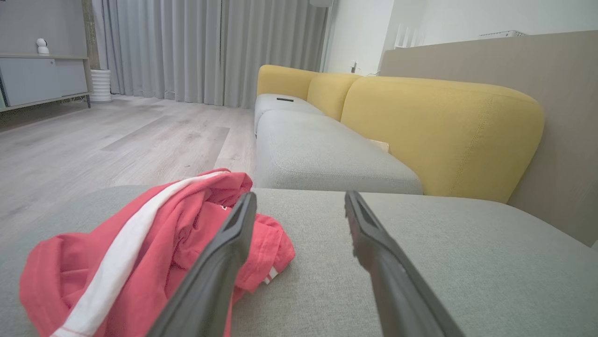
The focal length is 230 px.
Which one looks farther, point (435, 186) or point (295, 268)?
point (435, 186)

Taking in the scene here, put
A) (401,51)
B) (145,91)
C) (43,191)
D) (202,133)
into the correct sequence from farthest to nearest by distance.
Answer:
(145,91), (202,133), (401,51), (43,191)

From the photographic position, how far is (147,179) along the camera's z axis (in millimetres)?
1170

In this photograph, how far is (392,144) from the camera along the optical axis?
107.6 centimetres

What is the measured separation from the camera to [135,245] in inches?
6.19

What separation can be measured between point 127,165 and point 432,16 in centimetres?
230.6

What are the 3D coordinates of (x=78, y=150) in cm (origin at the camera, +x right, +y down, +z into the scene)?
(-135.8, -17.5, 135.2)

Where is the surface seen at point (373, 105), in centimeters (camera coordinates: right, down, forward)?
(42.1, -41.9, 129.0)

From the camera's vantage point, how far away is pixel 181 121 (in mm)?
2308

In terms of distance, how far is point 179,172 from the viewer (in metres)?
1.289

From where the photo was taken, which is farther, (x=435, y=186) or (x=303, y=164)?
(x=435, y=186)

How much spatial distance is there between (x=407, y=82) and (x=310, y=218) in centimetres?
101.0

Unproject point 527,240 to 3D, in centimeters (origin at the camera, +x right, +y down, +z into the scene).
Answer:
(45.2, 12.3, 43.1)

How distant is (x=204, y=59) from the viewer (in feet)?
10.649

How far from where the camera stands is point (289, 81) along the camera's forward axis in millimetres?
2754

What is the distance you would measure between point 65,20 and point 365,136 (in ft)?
10.853

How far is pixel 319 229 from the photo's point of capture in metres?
0.363

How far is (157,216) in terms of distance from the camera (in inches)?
7.07

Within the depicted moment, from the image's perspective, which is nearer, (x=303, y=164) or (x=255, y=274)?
(x=255, y=274)

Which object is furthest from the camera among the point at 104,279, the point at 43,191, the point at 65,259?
the point at 43,191

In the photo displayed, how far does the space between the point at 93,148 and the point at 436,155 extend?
6.264 feet

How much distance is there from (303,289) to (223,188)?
0.144 meters

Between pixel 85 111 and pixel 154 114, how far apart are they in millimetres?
615
